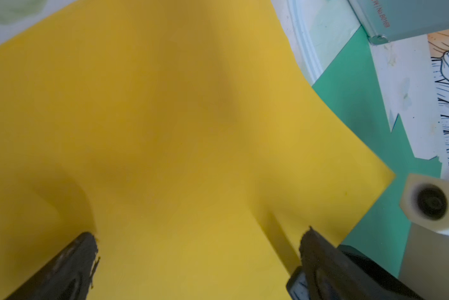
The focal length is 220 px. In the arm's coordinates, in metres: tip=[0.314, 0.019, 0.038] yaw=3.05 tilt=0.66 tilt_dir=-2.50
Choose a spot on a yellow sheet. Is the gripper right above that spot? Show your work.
Yellow sheet: pixel (143, 120)
Where the gripper would land: (175, 217)
Offset right in the picture: about -0.017 m
Offset up in the picture: about 0.052 m
Picture right, in the arm's axes = (cos(yaw), sin(yaw)) = (cos(3.05), sin(3.05)) = (-0.996, 0.091)
Picture up, in the arm's axes = (-sin(yaw), cos(yaw)) = (-0.091, -0.996)
Move = offset right * picture right + offset up * picture up = -0.017 * (-0.996, 0.091) + 0.052 * (-0.091, -0.996) = (0.012, -0.053) m
Target = tip + move = (0.314, 0.019) + (0.012, -0.053) = (0.326, -0.034) m
Distance to move = sqrt(0.012^2 + (-0.053)^2) = 0.054 m
Lined up (within 0.02 m)? 0.054 >= 0.02, so no
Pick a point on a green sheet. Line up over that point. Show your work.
Green sheet: pixel (347, 87)
Where the gripper would land: (175, 217)
Offset right in the picture: about 0.194 m
Offset up in the picture: about 0.078 m
Picture right, in the arm's axes = (cos(yaw), sin(yaw)) = (cos(3.05), sin(3.05)) = (-0.996, 0.091)
Picture up, in the arm's axes = (-sin(yaw), cos(yaw)) = (-0.091, -0.996)
Move = offset right * picture right + offset up * picture up = 0.194 * (-0.996, 0.091) + 0.078 * (-0.091, -0.996) = (-0.200, -0.060) m
Target = tip + move = (0.314, 0.019) + (-0.200, -0.060) = (0.114, -0.041) m
Distance to move = sqrt((-0.200)^2 + (-0.060)^2) = 0.209 m
Lined up already (within 0.02 m)? 0.209 >= 0.02, so no
